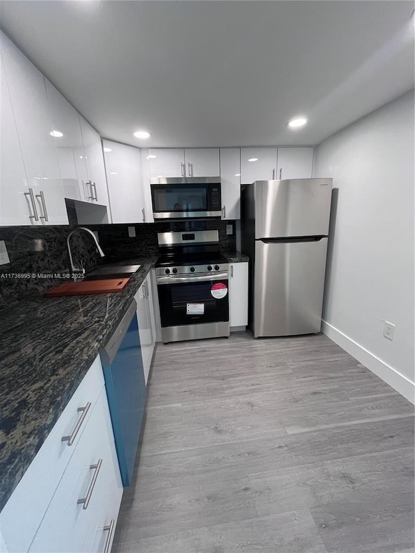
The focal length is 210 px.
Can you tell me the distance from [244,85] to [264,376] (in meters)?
2.14

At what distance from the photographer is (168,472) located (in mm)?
1169

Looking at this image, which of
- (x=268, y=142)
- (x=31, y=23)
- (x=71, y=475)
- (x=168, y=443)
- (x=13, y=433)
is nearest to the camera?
(x=13, y=433)

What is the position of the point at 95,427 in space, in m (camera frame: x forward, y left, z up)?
(0.76, 0.41, -0.55)

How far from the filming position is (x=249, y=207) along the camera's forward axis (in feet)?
7.41

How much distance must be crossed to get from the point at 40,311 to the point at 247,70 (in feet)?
5.63

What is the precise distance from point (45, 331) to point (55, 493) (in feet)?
1.91

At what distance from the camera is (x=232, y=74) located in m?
1.17

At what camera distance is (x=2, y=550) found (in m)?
0.35

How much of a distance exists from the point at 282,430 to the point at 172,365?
1.07 metres

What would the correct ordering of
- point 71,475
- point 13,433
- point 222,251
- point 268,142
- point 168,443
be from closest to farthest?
point 13,433 < point 71,475 < point 168,443 < point 268,142 < point 222,251

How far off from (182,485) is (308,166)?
119 inches

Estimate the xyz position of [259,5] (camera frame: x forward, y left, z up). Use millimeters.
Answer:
(794, -198, 1030)

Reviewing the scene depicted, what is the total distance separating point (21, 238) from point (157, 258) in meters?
1.35

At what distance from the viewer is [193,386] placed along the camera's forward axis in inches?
69.2

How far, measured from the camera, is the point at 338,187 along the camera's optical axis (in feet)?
6.91

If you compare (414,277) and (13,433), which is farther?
(414,277)

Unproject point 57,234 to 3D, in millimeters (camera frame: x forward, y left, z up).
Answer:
(1621, 1164, 327)

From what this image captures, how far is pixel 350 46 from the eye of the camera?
1008 mm

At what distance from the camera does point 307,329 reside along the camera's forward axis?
7.93 feet

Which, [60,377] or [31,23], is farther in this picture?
[31,23]

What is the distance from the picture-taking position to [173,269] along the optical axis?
85.4 inches

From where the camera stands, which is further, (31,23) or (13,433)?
(31,23)
